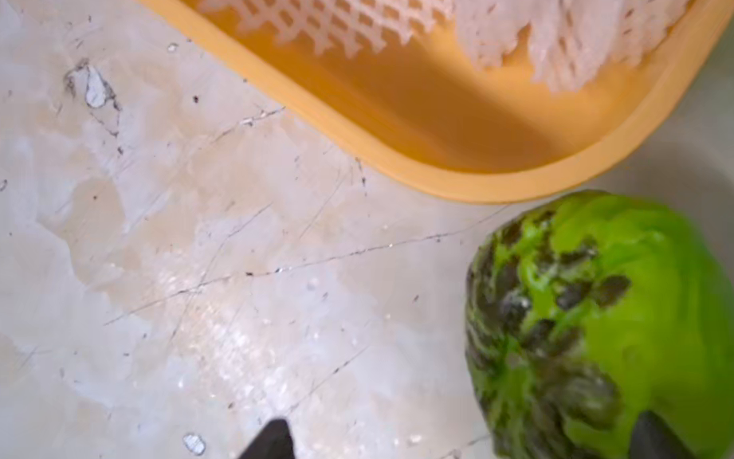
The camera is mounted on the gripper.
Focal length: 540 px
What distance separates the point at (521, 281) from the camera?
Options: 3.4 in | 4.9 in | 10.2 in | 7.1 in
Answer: 4.9 in
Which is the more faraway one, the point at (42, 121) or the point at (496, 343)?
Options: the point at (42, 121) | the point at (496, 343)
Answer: the point at (42, 121)
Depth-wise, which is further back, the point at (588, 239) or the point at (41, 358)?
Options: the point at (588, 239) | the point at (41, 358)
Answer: the point at (41, 358)
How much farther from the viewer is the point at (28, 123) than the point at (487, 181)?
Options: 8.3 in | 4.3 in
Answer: 4.3 in
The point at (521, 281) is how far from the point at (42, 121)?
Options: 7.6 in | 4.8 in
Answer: 7.6 in
